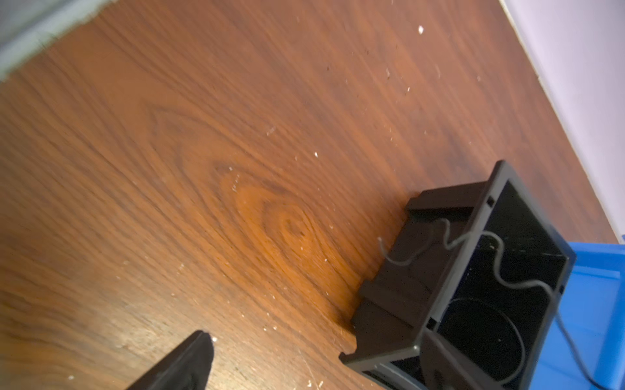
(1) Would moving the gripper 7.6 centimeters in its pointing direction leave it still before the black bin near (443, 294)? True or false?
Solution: false
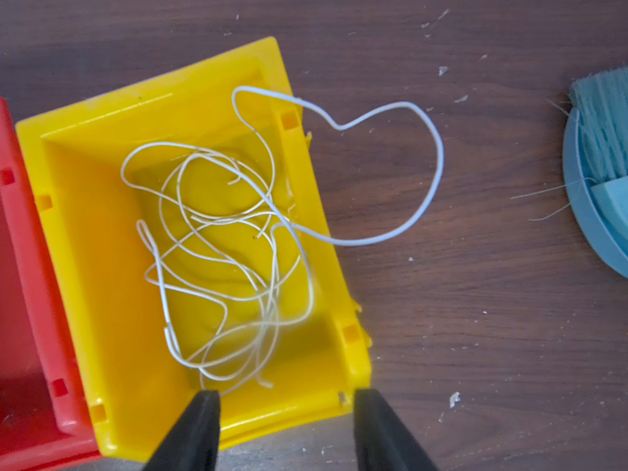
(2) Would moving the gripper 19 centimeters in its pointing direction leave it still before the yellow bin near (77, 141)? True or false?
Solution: false
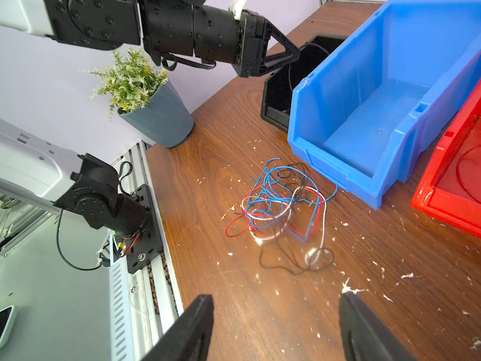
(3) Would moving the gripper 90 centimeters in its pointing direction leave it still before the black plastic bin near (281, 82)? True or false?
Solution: false
